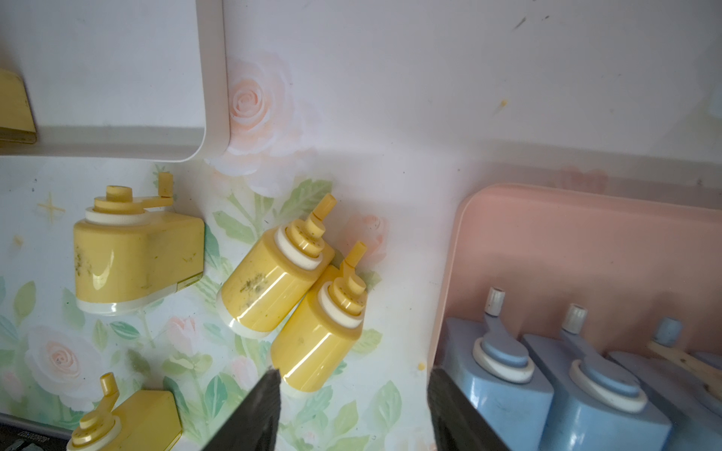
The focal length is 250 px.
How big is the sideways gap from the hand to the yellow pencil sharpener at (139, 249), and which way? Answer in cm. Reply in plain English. Around 16 cm to the left.
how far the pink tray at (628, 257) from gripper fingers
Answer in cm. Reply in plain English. I'd put it at 24 cm.
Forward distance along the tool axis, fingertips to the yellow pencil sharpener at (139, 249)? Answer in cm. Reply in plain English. 10 cm from the fingertips.
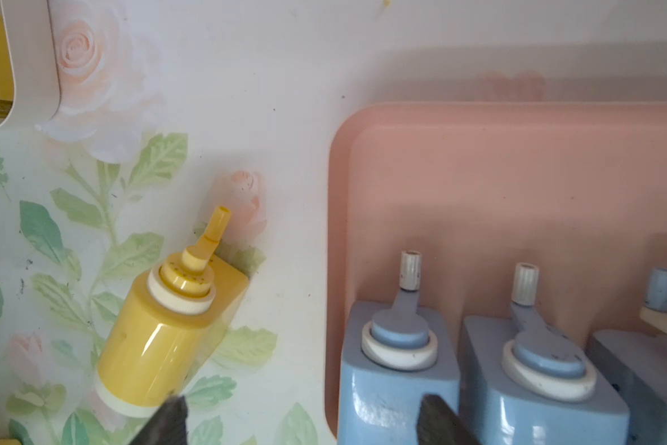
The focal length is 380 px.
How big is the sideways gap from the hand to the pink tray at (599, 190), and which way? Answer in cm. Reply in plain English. Around 16 cm to the right.
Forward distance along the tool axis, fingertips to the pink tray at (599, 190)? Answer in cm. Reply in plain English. 13 cm from the fingertips.
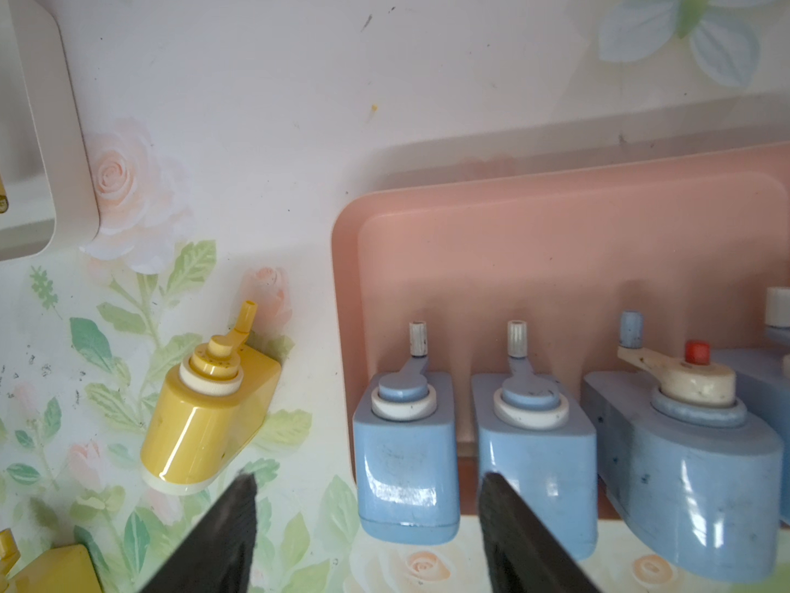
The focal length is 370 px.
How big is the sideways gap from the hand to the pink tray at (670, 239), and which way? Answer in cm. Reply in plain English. Around 18 cm to the right.
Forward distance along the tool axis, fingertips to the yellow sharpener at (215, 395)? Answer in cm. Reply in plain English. 10 cm from the fingertips.
